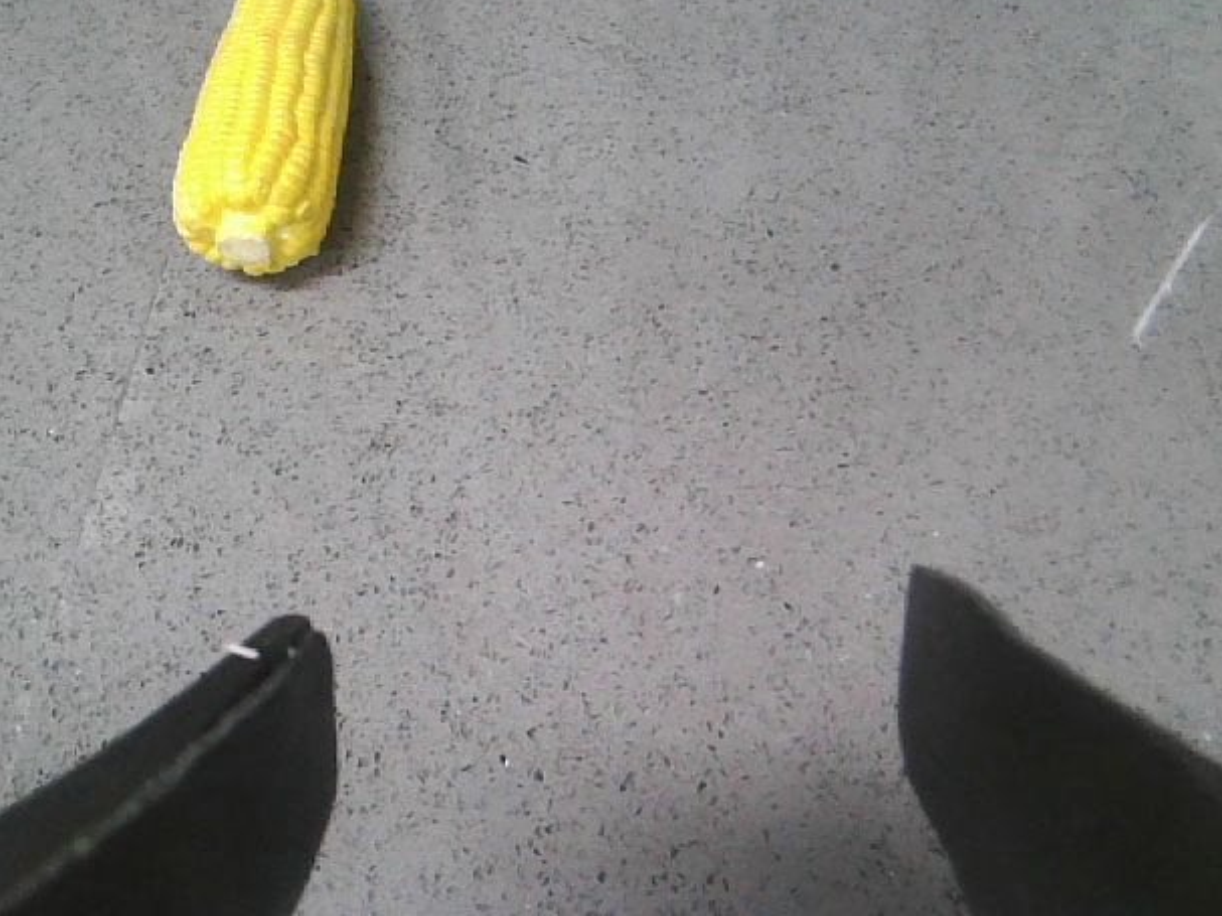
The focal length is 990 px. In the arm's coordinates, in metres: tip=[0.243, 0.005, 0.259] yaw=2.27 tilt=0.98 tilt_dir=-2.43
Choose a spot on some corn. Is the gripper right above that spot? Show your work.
Corn: at (254, 190)
Spot straight below the gripper: (647, 911)
Error right in the image ≈ -0.116 m
Error up in the image ≈ 0.198 m
Image right, in the arm's axes = (cos(yaw), sin(yaw)) = (cos(2.27), sin(2.27)) = (-0.644, 0.765)
Image up, in the arm's axes = (-sin(yaw), cos(yaw)) = (-0.765, -0.644)
Move = error right × image right + error up × image up = -0.116 × (-0.644, 0.765) + 0.198 × (-0.765, -0.644) = (-0.077, -0.216) m
Goal = tip + move = (0.243, 0.005) + (-0.077, -0.216) = (0.166, -0.211) m
Distance to move = √((-0.077)² + (-0.216)²) = 0.229 m
Lined up (within 0.02 m)? 0.229 ≥ 0.02, so no
